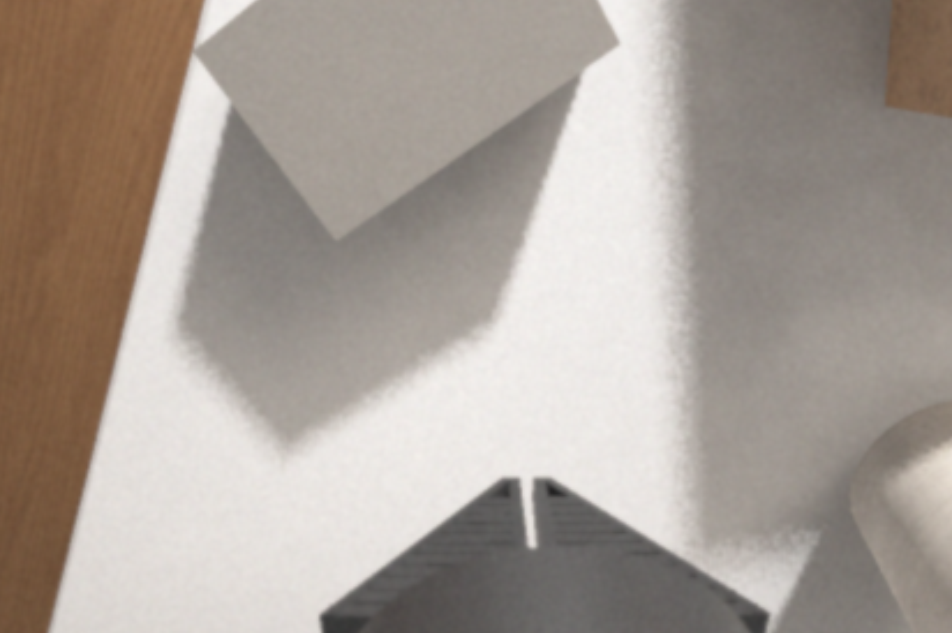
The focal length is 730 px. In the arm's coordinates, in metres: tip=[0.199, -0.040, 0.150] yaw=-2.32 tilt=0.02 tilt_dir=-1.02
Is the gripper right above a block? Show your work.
Block: at (412, 33)
Spot straight below the gripper: (510, 352)
Error right in the picture ≈ -0.023 m
Error up in the picture ≈ 0.085 m
Picture right, in the arm's axes = (cos(yaw), sin(yaw)) = (cos(-2.32), sin(-2.32)) = (-0.681, -0.732)
Picture up, in the arm's axes = (-sin(yaw), cos(yaw)) = (0.732, -0.681)
Move = error right * picture right + error up * picture up = -0.023 * (-0.681, -0.732) + 0.085 * (0.732, -0.681) = (0.078, -0.041) m
New position = tip + move = (0.199, -0.040) + (0.078, -0.041) = (0.277, -0.081) m
Distance to move = sqrt(0.078^2 + (-0.041)^2) = 0.088 m
Lined up (within 0.02 m)? 0.088 >= 0.02, so no
